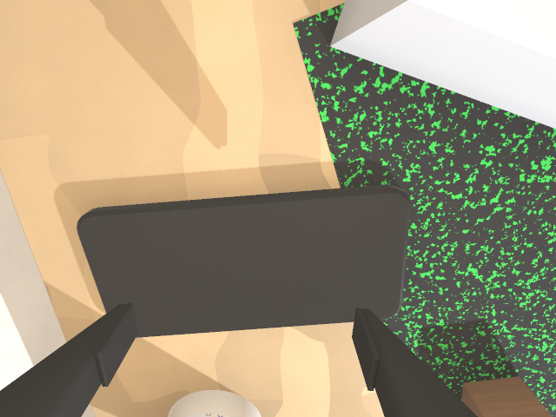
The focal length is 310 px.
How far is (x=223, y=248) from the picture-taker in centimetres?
14.6

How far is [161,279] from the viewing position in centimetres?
15.2

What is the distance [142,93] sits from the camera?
0.13 metres

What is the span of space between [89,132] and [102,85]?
2.1 centimetres

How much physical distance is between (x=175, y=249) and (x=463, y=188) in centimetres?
13.7

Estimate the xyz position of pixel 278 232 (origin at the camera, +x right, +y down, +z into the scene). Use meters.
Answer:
(0.000, 0.011, 0.144)

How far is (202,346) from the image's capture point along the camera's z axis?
0.18m

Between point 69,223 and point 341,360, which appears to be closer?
point 69,223

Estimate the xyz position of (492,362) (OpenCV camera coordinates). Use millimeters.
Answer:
(128, 92, 188)

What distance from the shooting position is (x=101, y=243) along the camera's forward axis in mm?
145

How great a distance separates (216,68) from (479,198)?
132mm

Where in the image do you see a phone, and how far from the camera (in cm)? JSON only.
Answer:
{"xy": [251, 259], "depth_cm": 14.9}

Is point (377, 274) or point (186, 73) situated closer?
point (186, 73)

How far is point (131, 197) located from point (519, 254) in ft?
0.63

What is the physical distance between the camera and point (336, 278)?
0.504ft

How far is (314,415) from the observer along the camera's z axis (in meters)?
0.20

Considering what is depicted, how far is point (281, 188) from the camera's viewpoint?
0.14 meters
